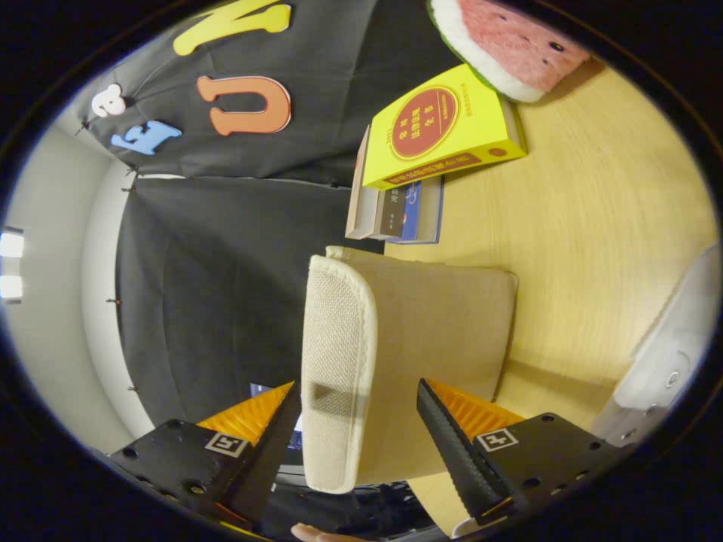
Relative to the camera, the beige fabric storage box at pixel x=431, y=331 sits at a depth of 15.8 cm.
Depth-wise, the surface at x=456, y=147 exceeds the surface at x=340, y=419 by 8.7 cm.
The distance between the camera and the surface at x=436, y=154 comes out to 23.4 cm.
Measured from the camera, the surface at x=241, y=318 is 99.8 cm away.
The front-to-back separation from the surface at x=520, y=300 back to the surface at x=190, y=213 is 72.4 cm.
As far as I can tell, the surface at x=354, y=284 is 13.0 cm from the camera.
Measured in 3D, the distance from the beige fabric storage box at pixel x=431, y=331 to the surface at x=354, y=284 is 7.1 cm.
